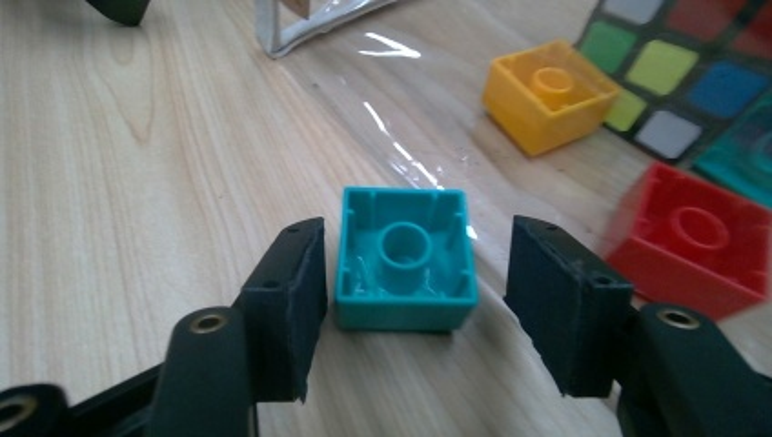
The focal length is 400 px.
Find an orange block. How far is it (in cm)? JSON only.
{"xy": [550, 95], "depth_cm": 13.0}
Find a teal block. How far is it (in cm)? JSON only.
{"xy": [406, 284], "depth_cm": 8.9}
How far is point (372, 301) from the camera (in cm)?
7.8
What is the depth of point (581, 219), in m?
0.129
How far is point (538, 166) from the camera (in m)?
0.141
